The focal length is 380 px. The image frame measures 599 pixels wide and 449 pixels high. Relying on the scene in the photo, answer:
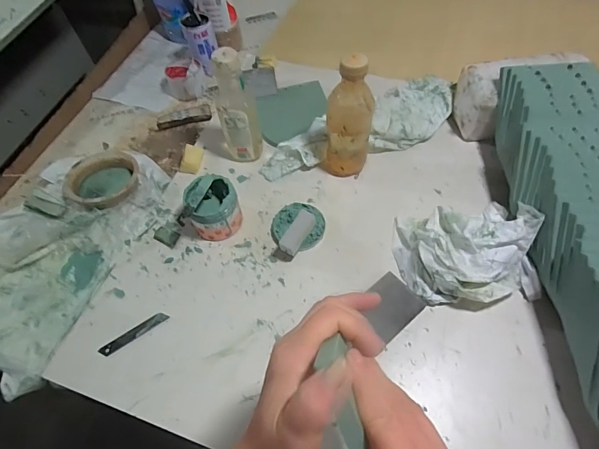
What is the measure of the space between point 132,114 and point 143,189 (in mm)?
239

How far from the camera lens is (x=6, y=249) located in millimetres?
608

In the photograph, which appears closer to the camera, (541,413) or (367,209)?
(541,413)

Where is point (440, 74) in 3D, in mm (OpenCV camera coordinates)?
(312, -333, 859)

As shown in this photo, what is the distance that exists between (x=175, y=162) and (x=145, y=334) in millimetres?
359

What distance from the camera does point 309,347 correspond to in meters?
0.244

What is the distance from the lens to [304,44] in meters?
0.903

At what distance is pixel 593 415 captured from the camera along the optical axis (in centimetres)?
42.5

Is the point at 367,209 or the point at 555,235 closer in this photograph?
the point at 555,235

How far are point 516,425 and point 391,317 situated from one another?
7.39 inches

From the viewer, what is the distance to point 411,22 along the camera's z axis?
3.002 feet

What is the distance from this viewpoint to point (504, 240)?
0.508 meters

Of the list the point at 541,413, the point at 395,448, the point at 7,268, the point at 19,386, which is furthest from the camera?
the point at 7,268

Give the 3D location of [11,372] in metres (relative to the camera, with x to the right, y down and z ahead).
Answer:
(-0.431, 0.222, 0.563)

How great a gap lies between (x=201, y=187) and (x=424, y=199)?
369mm

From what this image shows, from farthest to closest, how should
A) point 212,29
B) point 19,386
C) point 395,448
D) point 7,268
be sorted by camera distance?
point 212,29 > point 7,268 > point 19,386 > point 395,448

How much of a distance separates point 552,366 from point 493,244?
17.2cm

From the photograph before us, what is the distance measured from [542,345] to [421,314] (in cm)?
15.8

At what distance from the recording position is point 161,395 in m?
0.498

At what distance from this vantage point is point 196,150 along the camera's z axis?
0.725 meters

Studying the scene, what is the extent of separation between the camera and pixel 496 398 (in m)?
0.481

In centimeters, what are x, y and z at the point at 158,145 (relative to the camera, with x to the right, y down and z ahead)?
(-29.2, -16.3, 79.2)

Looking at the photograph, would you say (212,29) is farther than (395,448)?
Yes
